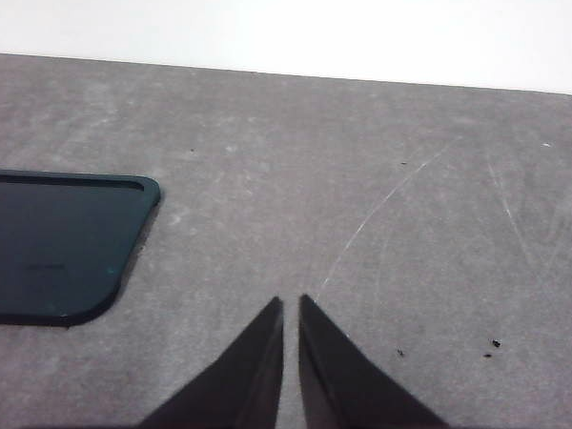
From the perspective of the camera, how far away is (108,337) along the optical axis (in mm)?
251

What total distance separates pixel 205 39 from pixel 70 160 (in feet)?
1.113

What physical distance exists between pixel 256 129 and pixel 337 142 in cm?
9.6

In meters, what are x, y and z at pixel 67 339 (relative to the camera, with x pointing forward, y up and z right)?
(0.247, -0.071, -0.124)

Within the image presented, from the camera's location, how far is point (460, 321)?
0.919ft

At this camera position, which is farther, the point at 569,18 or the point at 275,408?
the point at 569,18

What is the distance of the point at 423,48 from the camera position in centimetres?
66.7

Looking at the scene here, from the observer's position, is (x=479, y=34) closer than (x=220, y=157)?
No

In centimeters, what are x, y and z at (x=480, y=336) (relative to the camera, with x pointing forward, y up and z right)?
(27.2, -7.6, 12.2)

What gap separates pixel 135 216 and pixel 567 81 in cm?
71.0

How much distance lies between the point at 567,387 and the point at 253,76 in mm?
569

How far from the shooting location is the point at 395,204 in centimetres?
39.2

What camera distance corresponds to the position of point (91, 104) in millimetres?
530

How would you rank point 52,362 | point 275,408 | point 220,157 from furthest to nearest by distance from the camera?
point 220,157
point 52,362
point 275,408

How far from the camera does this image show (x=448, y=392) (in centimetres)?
23.7

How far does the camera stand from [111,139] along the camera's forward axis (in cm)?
45.5

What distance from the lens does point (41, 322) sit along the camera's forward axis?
25.4cm

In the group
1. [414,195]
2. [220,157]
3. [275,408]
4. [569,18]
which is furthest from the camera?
[569,18]

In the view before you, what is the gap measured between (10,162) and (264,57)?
0.404 m

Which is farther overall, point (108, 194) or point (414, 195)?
point (414, 195)

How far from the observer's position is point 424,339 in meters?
0.266

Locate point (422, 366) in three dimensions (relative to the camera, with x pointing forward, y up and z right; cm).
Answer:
(25.0, -8.8, 7.9)

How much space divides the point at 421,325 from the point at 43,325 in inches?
9.04
